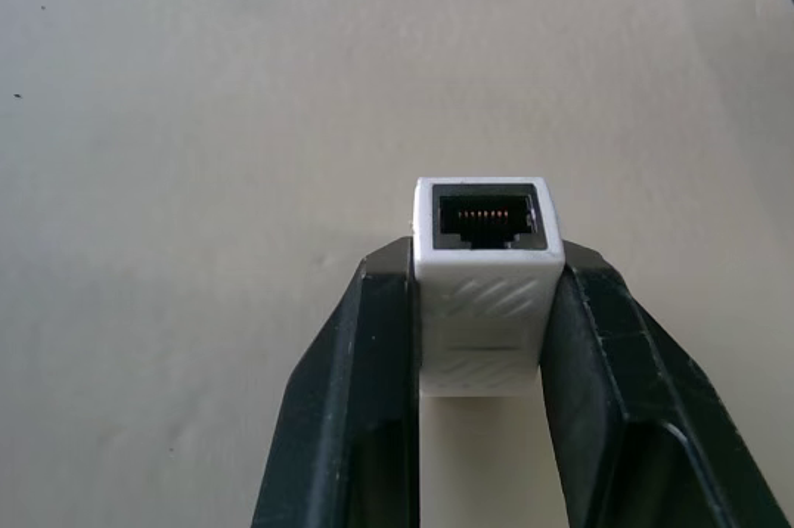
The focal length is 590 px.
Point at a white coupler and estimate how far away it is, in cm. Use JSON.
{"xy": [484, 270], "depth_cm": 7.9}
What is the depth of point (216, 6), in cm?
15.0
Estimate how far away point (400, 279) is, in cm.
7.8
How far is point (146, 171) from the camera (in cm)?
12.1
